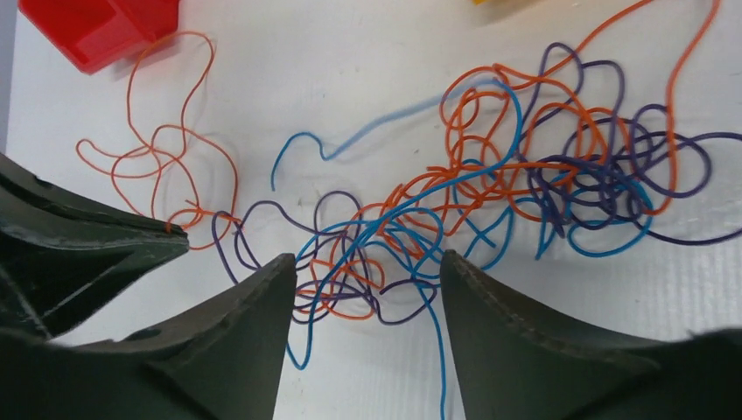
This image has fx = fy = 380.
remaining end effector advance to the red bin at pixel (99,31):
10 inches.
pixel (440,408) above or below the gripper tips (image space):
Below.
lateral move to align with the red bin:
Left by 9 inches.
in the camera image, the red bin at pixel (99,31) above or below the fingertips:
Above.
